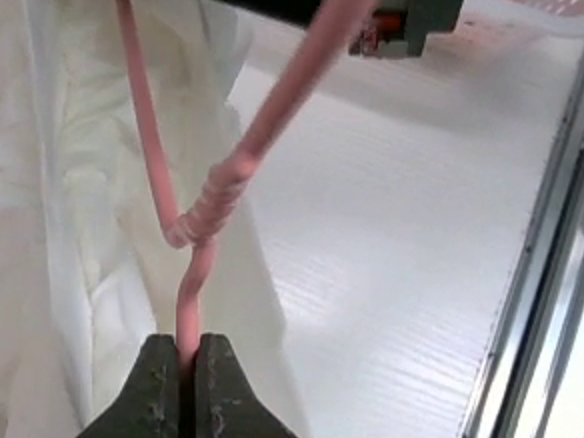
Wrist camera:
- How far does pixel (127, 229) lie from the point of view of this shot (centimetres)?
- ~22.1 cm
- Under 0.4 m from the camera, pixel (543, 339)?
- no
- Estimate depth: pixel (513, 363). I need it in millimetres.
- ~514 mm
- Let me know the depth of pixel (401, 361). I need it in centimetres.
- ~49.9 cm
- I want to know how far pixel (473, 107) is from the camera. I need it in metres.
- ~0.573 m
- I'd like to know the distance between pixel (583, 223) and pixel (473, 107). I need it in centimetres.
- ~10.9 cm
